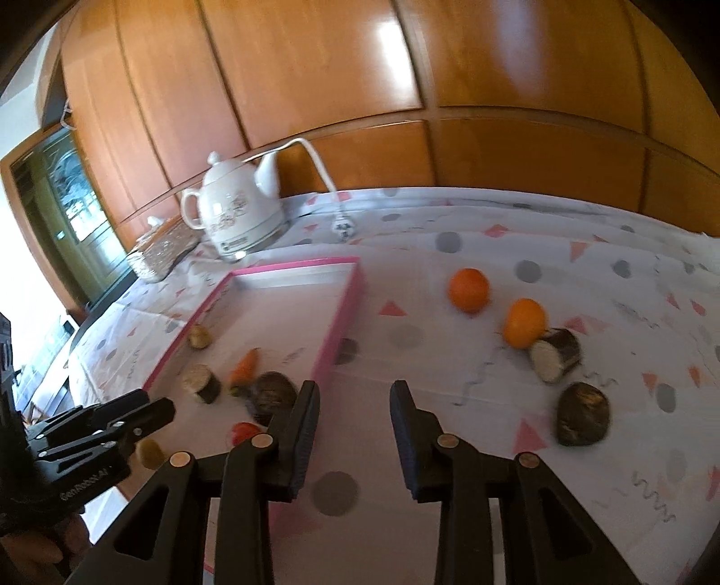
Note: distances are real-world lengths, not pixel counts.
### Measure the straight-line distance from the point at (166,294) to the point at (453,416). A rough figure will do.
~20 in.

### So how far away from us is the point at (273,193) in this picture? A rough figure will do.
~17 in.

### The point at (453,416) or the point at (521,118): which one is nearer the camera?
The point at (453,416).

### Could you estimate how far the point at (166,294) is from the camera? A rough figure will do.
~18 in.

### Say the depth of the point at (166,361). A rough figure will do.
~10 in.

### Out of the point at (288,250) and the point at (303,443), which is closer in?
The point at (303,443).

